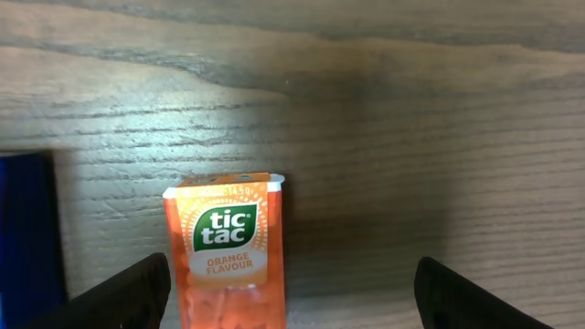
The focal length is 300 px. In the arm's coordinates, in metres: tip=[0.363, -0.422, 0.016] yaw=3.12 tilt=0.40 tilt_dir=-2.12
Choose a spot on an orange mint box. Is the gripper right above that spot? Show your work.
Orange mint box: at (224, 214)
Where the gripper would land: (286, 273)
Error right in the image ≈ -0.019 m
Error up in the image ≈ 0.021 m
Image right, in the arm's axes = (cos(yaw), sin(yaw)) = (cos(3.12), sin(3.12)) = (-1.000, 0.022)
Image up, in the arm's axes = (-sin(yaw), cos(yaw)) = (-0.022, -1.000)
Move = error right * image right + error up * image up = -0.019 * (-1.000, 0.022) + 0.021 * (-0.022, -1.000) = (0.019, -0.021) m
Goal = tip + move = (0.363, -0.422) + (0.019, -0.021) = (0.382, -0.443) m
Length of the move = sqrt(0.019^2 + (-0.021)^2) = 0.028 m
Lined up (within 0.02 m)? 0.028 >= 0.02, so no
